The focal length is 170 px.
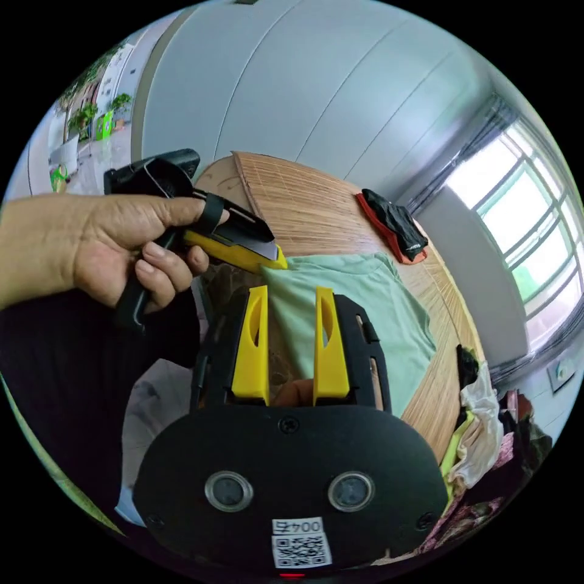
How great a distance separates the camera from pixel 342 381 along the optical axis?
63 millimetres

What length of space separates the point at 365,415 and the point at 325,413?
0.046 feet

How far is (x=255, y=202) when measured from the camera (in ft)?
1.09

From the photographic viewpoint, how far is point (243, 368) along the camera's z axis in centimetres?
6.8

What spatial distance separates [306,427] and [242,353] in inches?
1.71

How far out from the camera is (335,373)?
0.217ft

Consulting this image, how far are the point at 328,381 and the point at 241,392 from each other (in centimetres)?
3.6

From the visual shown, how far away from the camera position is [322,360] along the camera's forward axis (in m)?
0.07

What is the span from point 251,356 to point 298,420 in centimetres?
3.6

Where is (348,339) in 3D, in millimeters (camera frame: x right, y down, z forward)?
(27, 20, 80)

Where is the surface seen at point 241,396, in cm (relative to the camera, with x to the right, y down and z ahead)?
(-2.1, 4.0, 6.0)

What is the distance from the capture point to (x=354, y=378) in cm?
6.4

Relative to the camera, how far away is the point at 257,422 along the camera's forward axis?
0.05m

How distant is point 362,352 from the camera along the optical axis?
74 mm

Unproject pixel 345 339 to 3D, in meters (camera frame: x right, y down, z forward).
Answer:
(0.025, 0.020, 0.080)

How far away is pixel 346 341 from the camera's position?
0.260 feet
